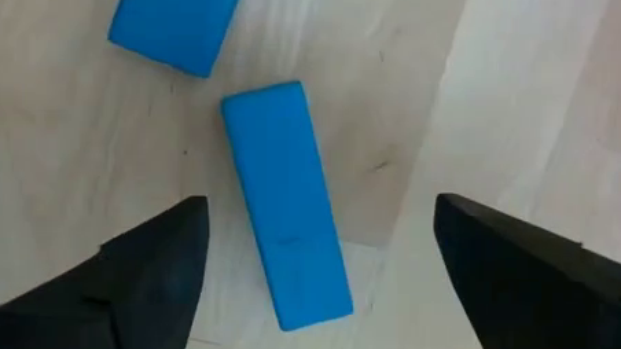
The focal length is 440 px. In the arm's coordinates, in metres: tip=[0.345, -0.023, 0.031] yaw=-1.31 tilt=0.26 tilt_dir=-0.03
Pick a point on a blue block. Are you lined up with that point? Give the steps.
Blue block: at (286, 205)
Where the gripper would land: (311, 191)
Offset right in the image ≈ -0.007 m
Offset up in the image ≈ -0.004 m
Image right, in the arm's axes = (cos(yaw), sin(yaw)) = (cos(-1.31), sin(-1.31)) = (0.258, -0.966)
Image up, in the arm's axes = (-sin(yaw), cos(yaw)) = (0.966, 0.258)
Move = offset right × image right + offset up × image up = -0.007 × (0.258, -0.966) + (-0.004) × (0.966, 0.258) = (-0.006, 0.006) m
Goal = tip + move = (0.345, -0.023) + (-0.006, 0.006) = (0.339, -0.017) m
Distance to move = √((-0.006)² + 0.006²) = 0.008 m
Lined up (within 0.02 m)? 0.008 < 0.02, so yes
